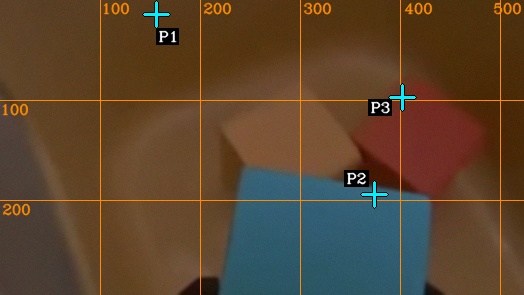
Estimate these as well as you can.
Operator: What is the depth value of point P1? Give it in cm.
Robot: 16.2
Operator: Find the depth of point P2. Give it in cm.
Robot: 8.7
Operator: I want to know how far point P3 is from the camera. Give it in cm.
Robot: 16.9
